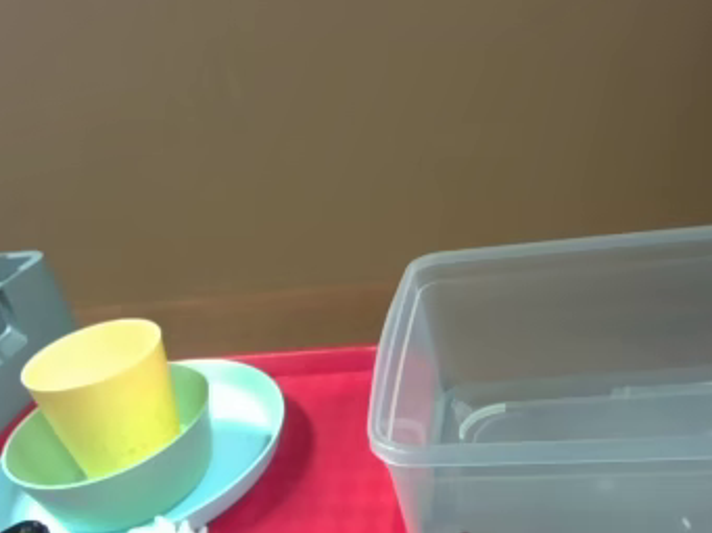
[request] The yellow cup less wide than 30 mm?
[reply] no
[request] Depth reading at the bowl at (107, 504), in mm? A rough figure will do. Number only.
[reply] 345
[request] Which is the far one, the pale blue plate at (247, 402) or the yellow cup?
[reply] pale blue plate
